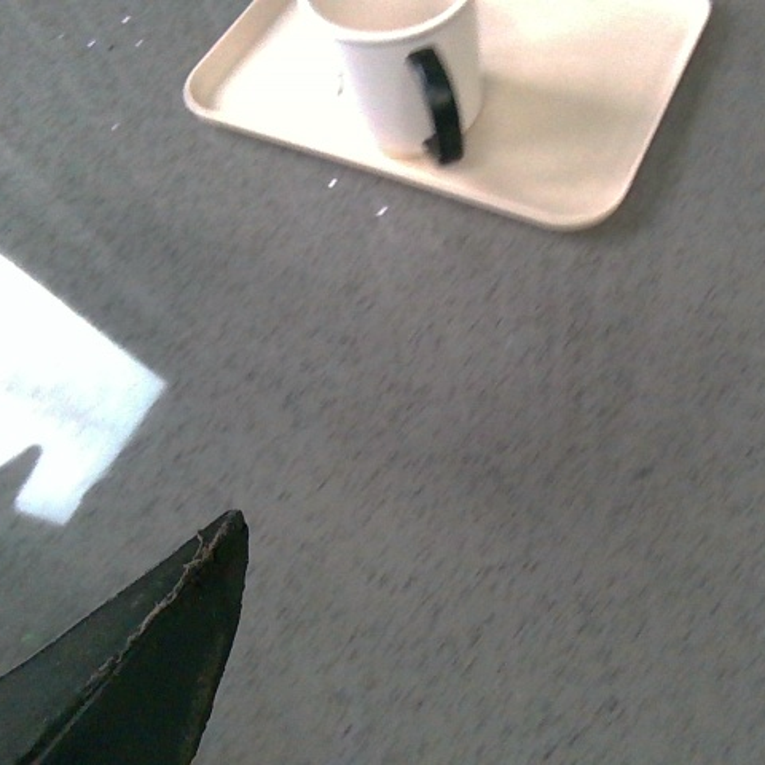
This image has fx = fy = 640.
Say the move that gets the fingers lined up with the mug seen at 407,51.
Left 3.4 centimetres / up 5.9 centimetres
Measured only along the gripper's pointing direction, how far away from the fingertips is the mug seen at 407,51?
26.8 centimetres
